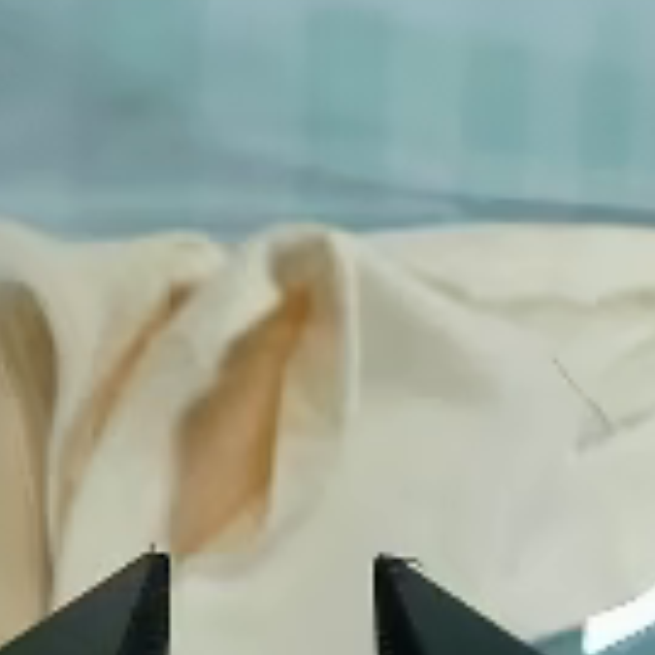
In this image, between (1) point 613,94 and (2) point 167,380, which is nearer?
(2) point 167,380

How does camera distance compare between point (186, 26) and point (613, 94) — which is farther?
point (613, 94)

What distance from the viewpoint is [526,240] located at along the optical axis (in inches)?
16.41

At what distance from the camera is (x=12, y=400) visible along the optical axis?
0.263m

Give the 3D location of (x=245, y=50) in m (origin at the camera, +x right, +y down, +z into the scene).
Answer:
(-0.022, -0.072, 0.309)

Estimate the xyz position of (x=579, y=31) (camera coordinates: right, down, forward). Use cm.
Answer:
(9.0, -10.6, 43.1)

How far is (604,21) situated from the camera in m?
0.444

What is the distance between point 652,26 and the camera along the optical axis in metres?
0.471

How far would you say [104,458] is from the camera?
0.926 feet

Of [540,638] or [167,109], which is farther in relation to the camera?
[540,638]

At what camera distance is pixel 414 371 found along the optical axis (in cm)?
37.5

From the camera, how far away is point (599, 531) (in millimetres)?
475

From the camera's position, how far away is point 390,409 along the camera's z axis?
1.212ft

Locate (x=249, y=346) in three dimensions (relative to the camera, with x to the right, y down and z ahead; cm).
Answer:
(-2.1, 0.5, 32.0)

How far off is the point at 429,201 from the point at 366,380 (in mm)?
61

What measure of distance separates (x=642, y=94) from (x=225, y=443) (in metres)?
0.248

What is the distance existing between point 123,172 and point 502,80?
0.537ft

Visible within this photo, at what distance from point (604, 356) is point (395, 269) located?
0.141m

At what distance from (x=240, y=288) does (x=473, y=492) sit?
136mm

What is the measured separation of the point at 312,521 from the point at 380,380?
5.0 centimetres

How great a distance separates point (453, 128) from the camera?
38.0 cm
